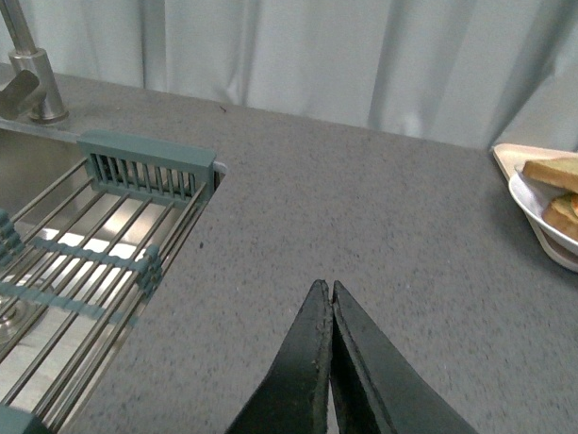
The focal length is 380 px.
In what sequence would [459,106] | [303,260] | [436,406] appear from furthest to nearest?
[459,106], [303,260], [436,406]

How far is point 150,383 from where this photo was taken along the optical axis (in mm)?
266

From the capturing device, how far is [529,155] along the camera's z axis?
585 mm

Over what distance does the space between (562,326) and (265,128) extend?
0.449 meters

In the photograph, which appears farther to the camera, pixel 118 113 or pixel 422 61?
pixel 118 113

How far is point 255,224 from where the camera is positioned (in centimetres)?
41.4

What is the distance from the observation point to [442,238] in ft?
1.391

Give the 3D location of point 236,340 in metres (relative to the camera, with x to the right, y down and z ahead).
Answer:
(-0.042, 0.099, 0.300)

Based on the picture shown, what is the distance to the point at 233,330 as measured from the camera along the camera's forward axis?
30.7 cm

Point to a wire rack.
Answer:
(90, 265)

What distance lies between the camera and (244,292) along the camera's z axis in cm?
33.8

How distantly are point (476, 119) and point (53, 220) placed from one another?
60.6 cm

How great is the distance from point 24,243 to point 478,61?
62.6 centimetres

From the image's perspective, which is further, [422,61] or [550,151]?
[550,151]

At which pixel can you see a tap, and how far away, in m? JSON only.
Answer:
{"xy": [24, 77], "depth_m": 0.477}

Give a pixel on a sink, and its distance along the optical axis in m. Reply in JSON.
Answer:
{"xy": [42, 180], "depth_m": 0.514}

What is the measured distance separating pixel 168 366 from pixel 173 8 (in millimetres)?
498

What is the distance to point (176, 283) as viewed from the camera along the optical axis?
1.112 ft

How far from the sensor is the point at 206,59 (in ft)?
1.930

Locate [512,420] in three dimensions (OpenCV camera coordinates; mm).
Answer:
(164, 149, 271)
